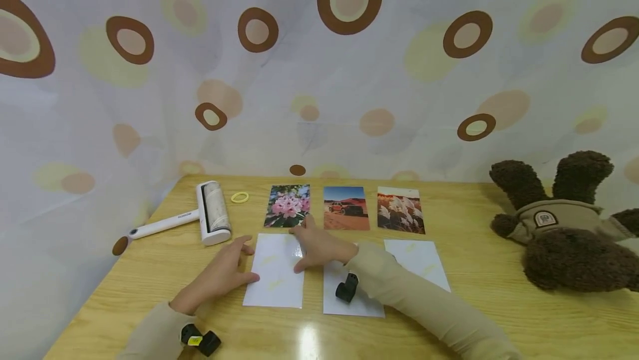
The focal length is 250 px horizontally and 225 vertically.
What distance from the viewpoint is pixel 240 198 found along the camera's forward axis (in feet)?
2.049

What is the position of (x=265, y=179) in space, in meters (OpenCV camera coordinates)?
(-0.132, -0.005, 0.679)

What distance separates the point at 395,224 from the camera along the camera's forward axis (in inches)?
21.74

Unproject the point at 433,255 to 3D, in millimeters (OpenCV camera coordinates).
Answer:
(237, 163, 489)

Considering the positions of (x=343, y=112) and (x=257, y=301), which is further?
(x=343, y=112)

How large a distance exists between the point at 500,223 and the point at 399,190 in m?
0.218

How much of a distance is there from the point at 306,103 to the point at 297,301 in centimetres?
42.4

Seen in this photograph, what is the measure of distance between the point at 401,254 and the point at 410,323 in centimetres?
13.4

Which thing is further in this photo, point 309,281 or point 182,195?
point 182,195

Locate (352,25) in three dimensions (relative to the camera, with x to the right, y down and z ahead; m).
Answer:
(0.066, -0.290, 0.415)

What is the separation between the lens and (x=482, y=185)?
655mm

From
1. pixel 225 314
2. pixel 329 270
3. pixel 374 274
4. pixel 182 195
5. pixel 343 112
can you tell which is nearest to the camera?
pixel 374 274

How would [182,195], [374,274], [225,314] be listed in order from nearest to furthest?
[374,274], [225,314], [182,195]

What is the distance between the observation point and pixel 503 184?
54.8cm

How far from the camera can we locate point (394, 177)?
2.115 ft

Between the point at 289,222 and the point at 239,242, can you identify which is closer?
the point at 239,242

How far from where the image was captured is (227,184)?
66.4cm

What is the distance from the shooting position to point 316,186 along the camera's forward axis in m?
0.666

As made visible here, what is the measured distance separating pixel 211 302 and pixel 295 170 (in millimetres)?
382

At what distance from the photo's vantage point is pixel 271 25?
1.378ft

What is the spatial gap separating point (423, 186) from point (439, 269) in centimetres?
25.3

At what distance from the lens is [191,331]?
339 millimetres

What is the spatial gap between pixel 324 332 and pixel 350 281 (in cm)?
9.5
